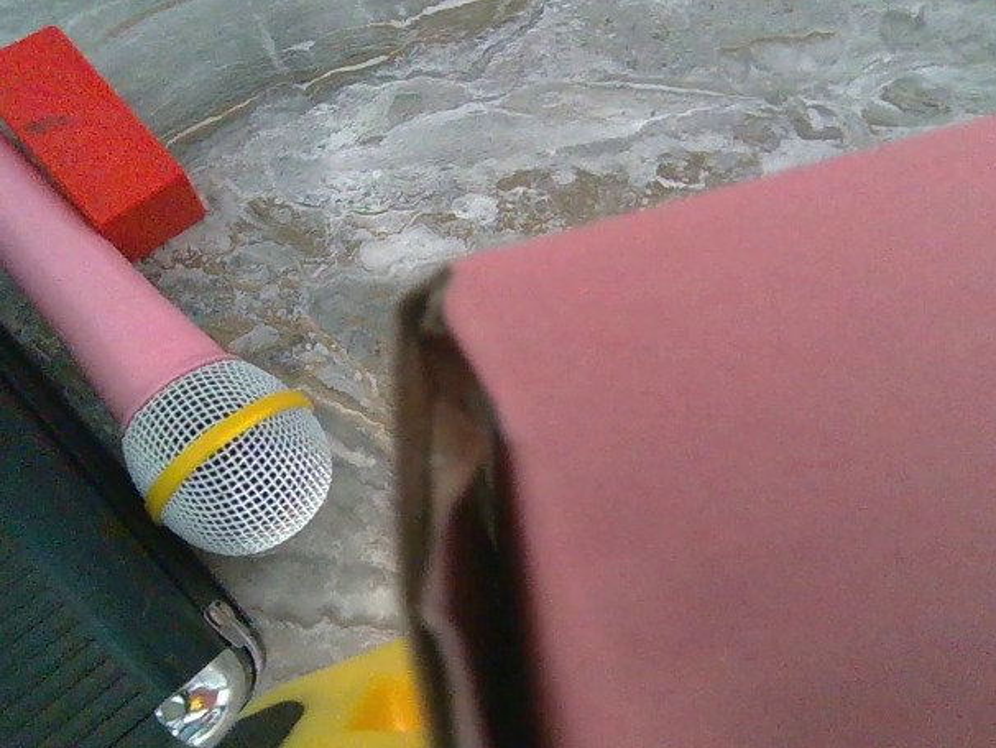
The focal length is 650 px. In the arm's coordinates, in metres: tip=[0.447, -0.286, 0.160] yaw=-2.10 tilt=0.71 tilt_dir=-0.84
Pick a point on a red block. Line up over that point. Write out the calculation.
Red block: pixel (91, 138)
Going straight down, the gripper lands at: (444, 579)
Gap right in the image ≈ -0.112 m
Gap up in the image ≈ 0.129 m
Image right, in the arm's axes = (cos(yaw), sin(yaw)) = (cos(-2.10), sin(-2.10)) = (-0.505, -0.863)
Image up, in the arm's axes = (-sin(yaw), cos(yaw)) = (0.863, -0.505)
Move = gap right × image right + gap up × image up = -0.112 × (-0.505, -0.863) + 0.129 × (0.863, -0.505) = (0.168, 0.032) m
Goal = tip + move = (0.447, -0.286) + (0.168, 0.032) = (0.615, -0.254) m
Length of the move = √(0.168² + 0.032²) = 0.171 m
Already lined up (within 0.02 m)? 0.171 ≥ 0.02, so no
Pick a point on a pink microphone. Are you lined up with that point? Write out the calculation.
Pink microphone: pixel (230, 475)
Going straight down, the gripper lands at: (444, 579)
Gap right in the image ≈ -0.062 m
Gap up in the image ≈ 0.030 m
Image right, in the arm's axes = (cos(yaw), sin(yaw)) = (cos(-2.10), sin(-2.10)) = (-0.505, -0.863)
Image up, in the arm's axes = (-sin(yaw), cos(yaw)) = (0.863, -0.505)
Move = gap right × image right + gap up × image up = -0.062 × (-0.505, -0.863) + 0.030 × (0.863, -0.505) = (0.057, 0.038) m
Goal = tip + move = (0.447, -0.286) + (0.057, 0.038) = (0.504, -0.248) m
Length of the move = √(0.057² + 0.038²) = 0.069 m
Lined up (within 0.02 m)? 0.069 ≥ 0.02, so no
